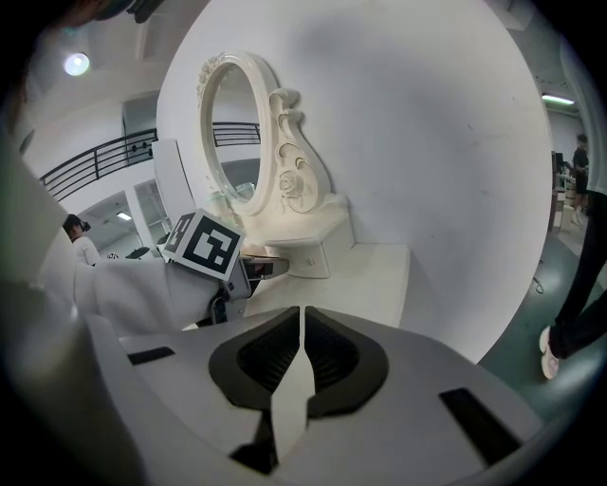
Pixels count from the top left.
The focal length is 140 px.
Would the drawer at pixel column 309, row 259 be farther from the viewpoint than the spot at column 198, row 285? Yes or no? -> yes
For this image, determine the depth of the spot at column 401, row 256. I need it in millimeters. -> 247 mm
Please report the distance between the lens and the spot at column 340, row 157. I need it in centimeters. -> 28.1 cm
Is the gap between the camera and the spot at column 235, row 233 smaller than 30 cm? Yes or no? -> yes
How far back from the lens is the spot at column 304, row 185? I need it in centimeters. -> 32.6 cm
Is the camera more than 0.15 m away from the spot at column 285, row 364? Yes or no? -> no
